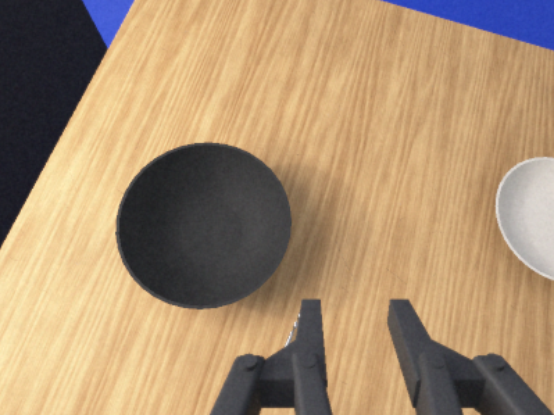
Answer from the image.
The image puts the bowl @ x=203, y=225 at a depth of 0.410 m.
Looking through the camera, the spot at x=404, y=47 is about 0.496 m away.
Going straight from the bowl @ x=203, y=225 to the spot at x=82, y=321 covers 0.144 m.
Between the spot at x=456, y=292 and the spot at x=489, y=42, the more distant from the lens is the spot at x=489, y=42.
